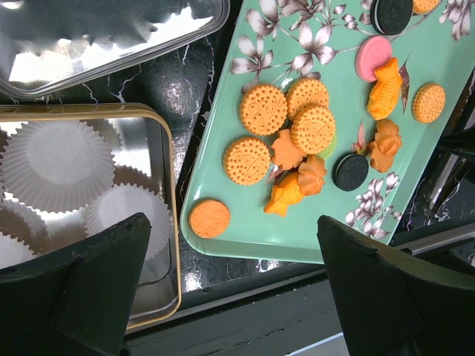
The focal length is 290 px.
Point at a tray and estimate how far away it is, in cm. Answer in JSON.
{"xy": [256, 233], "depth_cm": 33.2}
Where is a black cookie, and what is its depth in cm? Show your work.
Pixel: (350, 172)
Edges: (343, 190), (357, 154)
Span in pixels = √((357 - 343)² + (190 - 154)²) = 39 px
True span ≈ 4.5 cm
Distance from the camera = focal length × true span / span in pixels = 290 × 4.5 / 39 = 33.5 cm
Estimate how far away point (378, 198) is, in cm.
39.1
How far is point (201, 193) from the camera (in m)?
0.29
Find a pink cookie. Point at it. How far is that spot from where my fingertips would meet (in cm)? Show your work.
Where the fingertips would meet: pixel (234, 218), depth ≈ 14.9 cm
Pink cookie: pixel (375, 52), depth ≈ 30.0 cm
Forward = object depth - fingertip depth = 30.0 - 14.9 = 15.1 cm
Right of the fingertips ≈ 14.5 cm
Down from the fingertips ≈ -15.4 cm
Distance = √(forward² + right² + down²) = √(15.1² + 14.5² + (-15.4)²) = 26.0 cm
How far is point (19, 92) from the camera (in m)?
0.21
